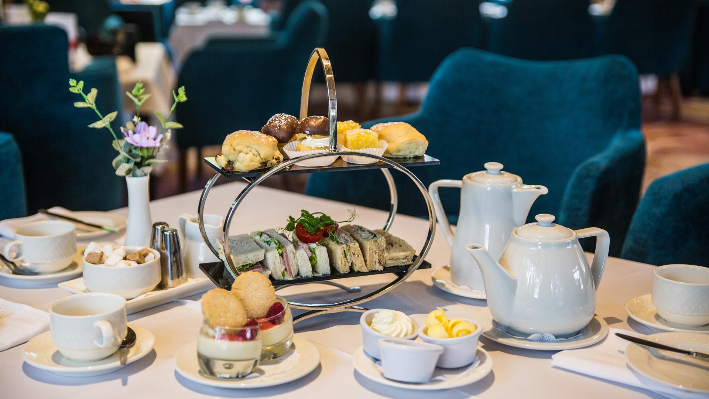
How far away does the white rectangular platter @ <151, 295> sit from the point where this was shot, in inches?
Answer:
around 52.4 inches
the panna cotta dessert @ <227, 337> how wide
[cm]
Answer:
around 6.9 centimeters
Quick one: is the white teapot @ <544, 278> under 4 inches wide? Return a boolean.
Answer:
false
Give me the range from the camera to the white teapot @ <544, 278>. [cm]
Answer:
around 119.3 centimeters
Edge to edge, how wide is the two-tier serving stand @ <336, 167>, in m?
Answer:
around 0.299 meters
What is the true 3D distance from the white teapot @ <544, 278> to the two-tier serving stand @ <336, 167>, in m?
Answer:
around 0.285 meters
